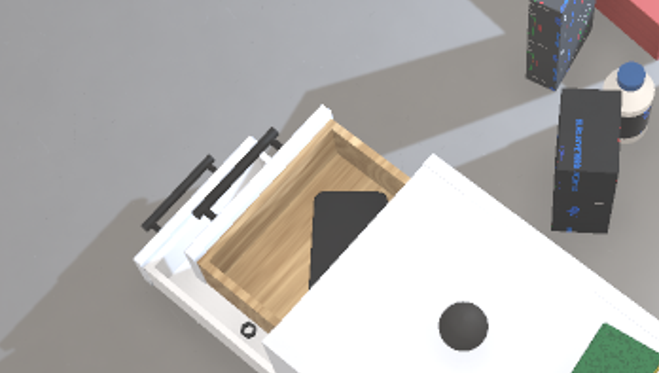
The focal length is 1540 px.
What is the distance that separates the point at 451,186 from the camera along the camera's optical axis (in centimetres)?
139.4

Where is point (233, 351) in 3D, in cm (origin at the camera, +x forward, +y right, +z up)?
(170.6, -10.7, -18.4)

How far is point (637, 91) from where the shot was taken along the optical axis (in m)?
1.694

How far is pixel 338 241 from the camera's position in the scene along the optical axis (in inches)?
57.62

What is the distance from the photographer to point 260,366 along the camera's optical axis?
1.650m

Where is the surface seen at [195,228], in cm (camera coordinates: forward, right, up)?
(172.7, -15.0, -4.7)

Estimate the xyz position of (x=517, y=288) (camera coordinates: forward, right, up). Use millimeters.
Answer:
(1348, 165, -90)

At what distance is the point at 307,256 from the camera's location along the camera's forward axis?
57.84 inches

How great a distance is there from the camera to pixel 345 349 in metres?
1.341

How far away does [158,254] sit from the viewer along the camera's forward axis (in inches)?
67.17

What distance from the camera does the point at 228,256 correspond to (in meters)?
1.449

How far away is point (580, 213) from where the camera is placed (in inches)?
66.57
